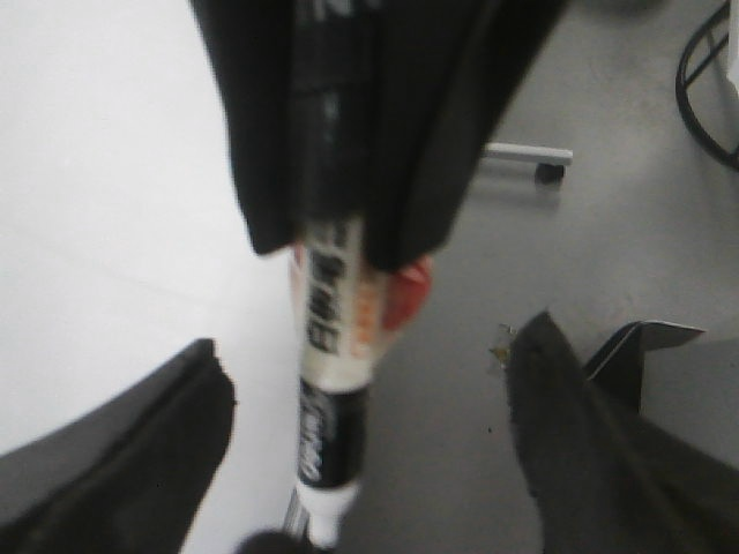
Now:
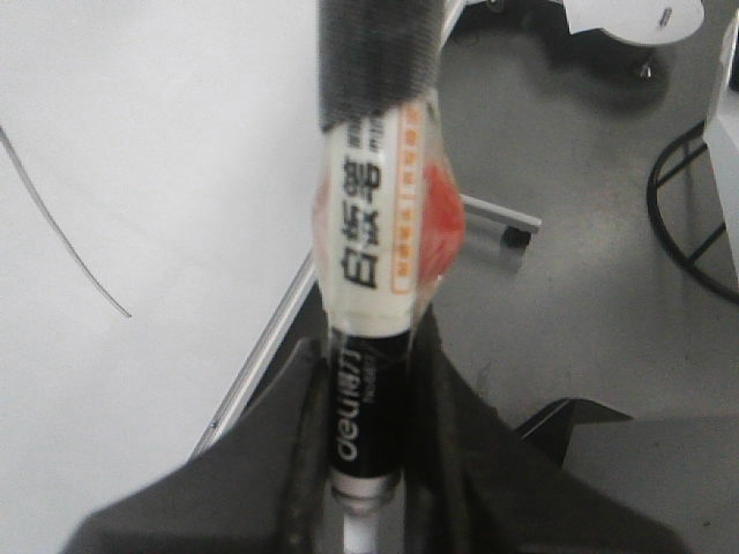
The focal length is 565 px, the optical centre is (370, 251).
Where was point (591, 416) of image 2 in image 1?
[662, 339]
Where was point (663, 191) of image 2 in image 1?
[693, 89]
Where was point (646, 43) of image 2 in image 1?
out of view
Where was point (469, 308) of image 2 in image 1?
[516, 254]
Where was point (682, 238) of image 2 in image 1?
[722, 134]
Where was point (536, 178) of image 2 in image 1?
[558, 105]
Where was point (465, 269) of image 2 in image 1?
[505, 215]
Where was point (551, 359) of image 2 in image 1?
[609, 287]
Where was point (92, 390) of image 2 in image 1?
hidden
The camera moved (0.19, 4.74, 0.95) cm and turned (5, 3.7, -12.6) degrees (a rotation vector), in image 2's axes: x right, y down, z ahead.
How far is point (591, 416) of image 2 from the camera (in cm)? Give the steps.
In image 1: (662, 339)
Lens distortion: small
Corrected for the turn = (662, 339) rotated by (-5, -3.7, 12.6) degrees = (592, 444)
Disparity in y = 444 - 416 = 28 px
Pixels from centre = 444 - 251 = 193 px
Depth = (focal length * move down - pixels from centre * move ahead) / disparity = (565 * 4.74 - 193 * 0.95) / 28 = (2678.1 - 183.35) / 28 = 2494.75 / 28 = 89.1 cm
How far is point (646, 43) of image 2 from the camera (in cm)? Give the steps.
In image 1: out of view, so can't triangulate
Depth by eye: about 135.0 cm
